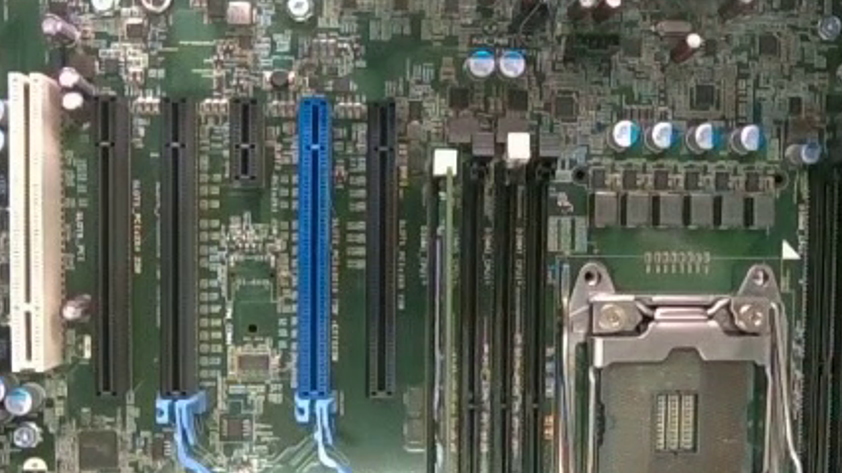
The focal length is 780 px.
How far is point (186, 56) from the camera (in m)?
0.24
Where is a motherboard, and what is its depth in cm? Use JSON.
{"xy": [317, 252], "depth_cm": 23.6}
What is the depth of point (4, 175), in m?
0.23
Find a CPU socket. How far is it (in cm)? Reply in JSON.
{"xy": [676, 424], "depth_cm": 25.3}
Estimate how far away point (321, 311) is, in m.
0.24
